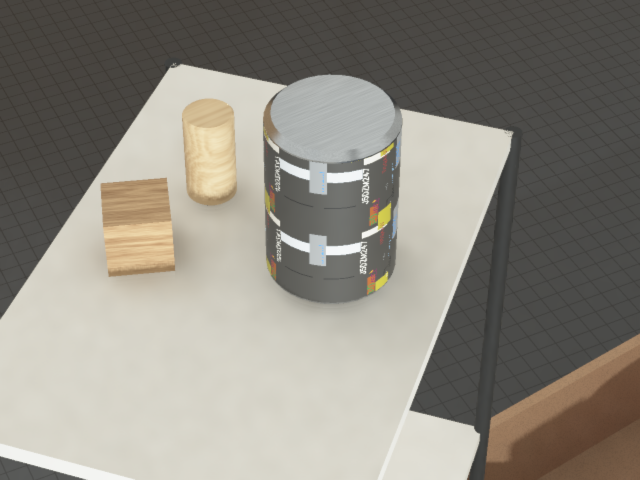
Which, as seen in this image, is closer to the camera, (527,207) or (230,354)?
(230,354)

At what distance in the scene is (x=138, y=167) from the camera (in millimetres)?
1007

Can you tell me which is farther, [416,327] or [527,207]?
[527,207]

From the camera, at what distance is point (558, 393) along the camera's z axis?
4.876 ft

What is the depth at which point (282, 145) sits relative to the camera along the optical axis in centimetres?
85.3

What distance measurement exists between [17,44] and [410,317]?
1.282 metres

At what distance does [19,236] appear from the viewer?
181.3 centimetres

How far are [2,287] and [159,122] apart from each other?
2.498 feet

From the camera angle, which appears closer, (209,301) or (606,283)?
(209,301)

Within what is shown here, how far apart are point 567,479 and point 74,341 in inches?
30.55

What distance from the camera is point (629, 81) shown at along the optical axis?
2.030m

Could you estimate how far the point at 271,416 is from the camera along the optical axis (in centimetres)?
85.6

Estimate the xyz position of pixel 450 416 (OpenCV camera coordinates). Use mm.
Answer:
(129, 174, 1619)

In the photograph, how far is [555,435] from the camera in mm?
1529

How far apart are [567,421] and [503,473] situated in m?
0.079

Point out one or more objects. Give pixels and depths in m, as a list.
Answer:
- cylinder (209, 151): 0.951 m
- block (137, 227): 0.912 m

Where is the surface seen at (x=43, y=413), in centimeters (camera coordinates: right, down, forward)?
(-14.4, 9.1, 85.7)

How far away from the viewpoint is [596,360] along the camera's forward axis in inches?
59.50
